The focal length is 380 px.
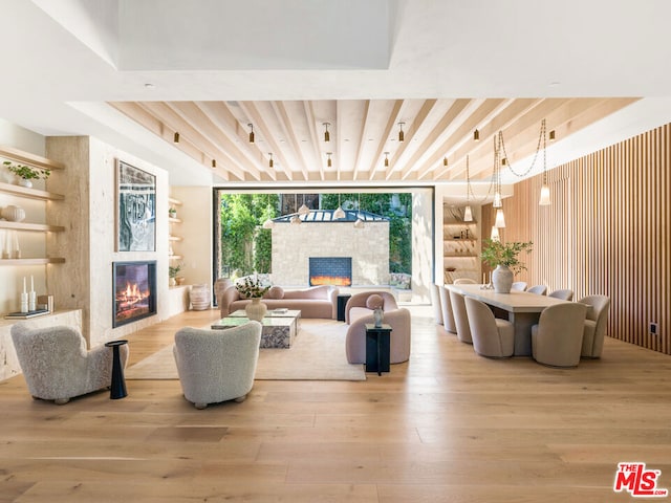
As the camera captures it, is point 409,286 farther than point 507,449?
Yes

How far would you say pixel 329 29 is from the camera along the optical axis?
10.4 ft

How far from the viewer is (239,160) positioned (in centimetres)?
732

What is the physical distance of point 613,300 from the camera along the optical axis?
585 cm

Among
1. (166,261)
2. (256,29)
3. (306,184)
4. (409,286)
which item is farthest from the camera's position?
(409,286)

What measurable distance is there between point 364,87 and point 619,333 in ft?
17.4

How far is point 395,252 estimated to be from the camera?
1530 cm

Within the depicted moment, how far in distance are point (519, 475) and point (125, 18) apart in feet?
14.8

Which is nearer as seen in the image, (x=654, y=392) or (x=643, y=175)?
(x=654, y=392)

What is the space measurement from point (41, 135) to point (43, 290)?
2.10 metres

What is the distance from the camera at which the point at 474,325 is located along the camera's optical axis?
4.89m

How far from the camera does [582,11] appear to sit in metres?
2.47

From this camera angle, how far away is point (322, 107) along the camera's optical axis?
5.05 meters

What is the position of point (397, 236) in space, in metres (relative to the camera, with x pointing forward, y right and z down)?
(15.48, 2.54, -0.62)

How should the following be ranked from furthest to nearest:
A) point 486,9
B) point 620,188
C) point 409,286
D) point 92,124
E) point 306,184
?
point 409,286
point 306,184
point 620,188
point 92,124
point 486,9

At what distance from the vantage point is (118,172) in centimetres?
592

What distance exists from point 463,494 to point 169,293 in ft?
23.6

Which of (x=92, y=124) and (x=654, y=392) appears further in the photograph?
(x=92, y=124)

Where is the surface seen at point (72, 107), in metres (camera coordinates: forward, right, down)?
(4.21, -2.90, -1.59)

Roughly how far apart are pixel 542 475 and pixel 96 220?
5890mm

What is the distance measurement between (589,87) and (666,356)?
354 cm

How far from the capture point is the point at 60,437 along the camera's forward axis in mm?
2791

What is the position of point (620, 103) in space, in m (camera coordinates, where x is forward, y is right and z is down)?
(4.51, 3.38, -1.76)
